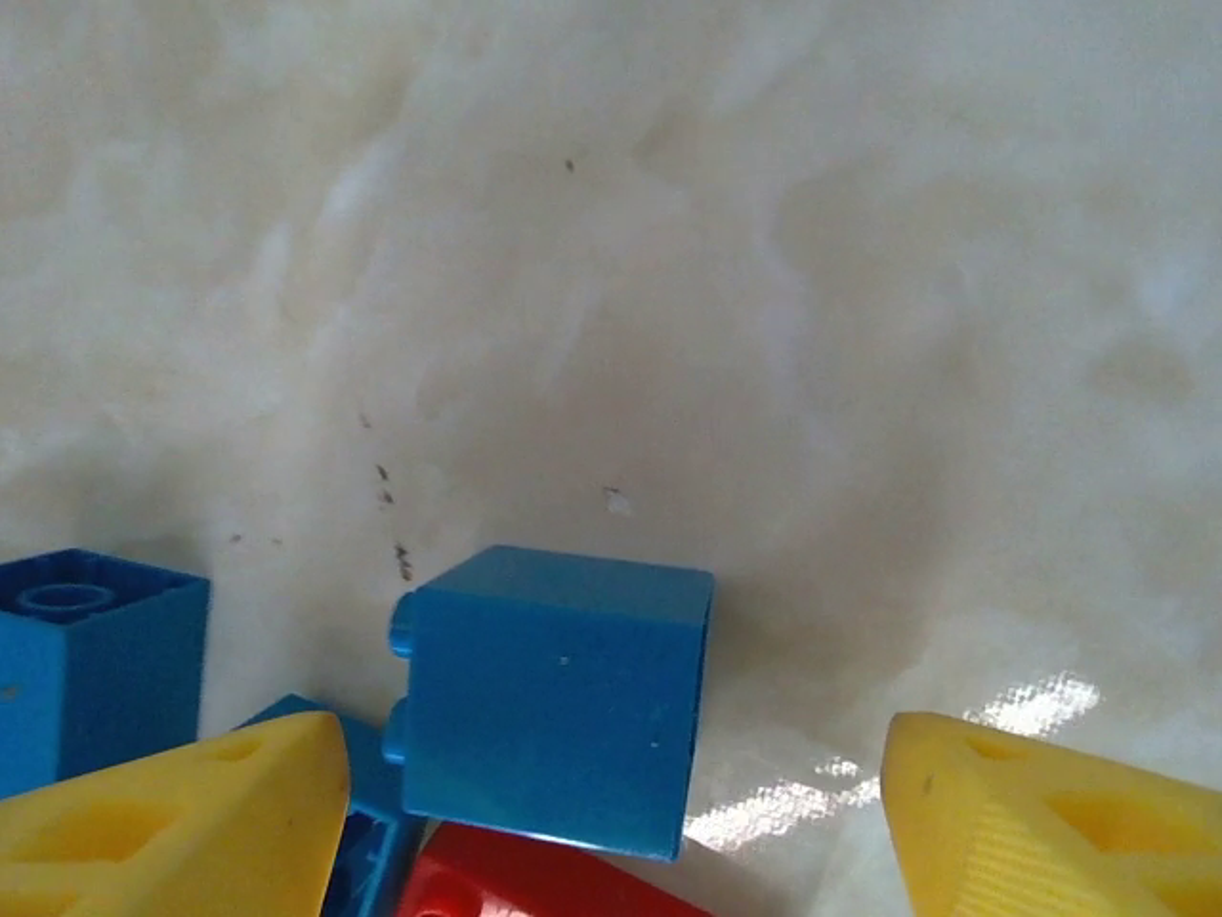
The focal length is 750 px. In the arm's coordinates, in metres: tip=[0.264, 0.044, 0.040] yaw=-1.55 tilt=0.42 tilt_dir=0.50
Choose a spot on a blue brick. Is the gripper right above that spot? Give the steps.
Blue brick: pixel (554, 700)
Going straight down, the gripper lands at: (618, 746)
Offset right in the image ≈ -0.008 m
Offset up in the image ≈ 0.005 m
Image right, in the arm's axes = (cos(yaw), sin(yaw)) = (cos(-1.55), sin(-1.55)) = (0.021, -1.000)
Image up, in the arm's axes = (-sin(yaw), cos(yaw)) = (1.000, 0.021)
Move = offset right × image right + offset up × image up = -0.008 × (0.021, -1.000) + 0.005 × (1.000, 0.021) = (0.005, 0.008) m
New position = tip + move = (0.264, 0.044) + (0.005, 0.008) = (0.269, 0.052) m
Length of the move = √(0.005² + 0.008²) = 0.009 m
Lined up (within 0.02 m)? 0.009 < 0.02, so yes
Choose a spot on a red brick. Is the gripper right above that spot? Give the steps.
Red brick: pixel (518, 883)
Going straight down, the gripper lands at: (618, 746)
Offset right in the image ≈ -0.020 m
Offset up in the image ≈ -0.034 m
Image right, in the arm's axes = (cos(yaw), sin(yaw)) = (cos(-1.55), sin(-1.55)) = (0.021, -1.000)
Image up, in the arm's axes = (-sin(yaw), cos(yaw)) = (1.000, 0.021)
Move = offset right × image right + offset up × image up = -0.020 × (0.021, -1.000) + (-0.034) × (1.000, 0.021) = (-0.034, 0.019) m
New position = tip + move = (0.264, 0.044) + (-0.034, 0.019) = (0.230, 0.063) m
Length of the move = √((-0.034)² + 0.019²) = 0.039 m
Lined up (within 0.02 m)? 0.039 ≥ 0.02, so no
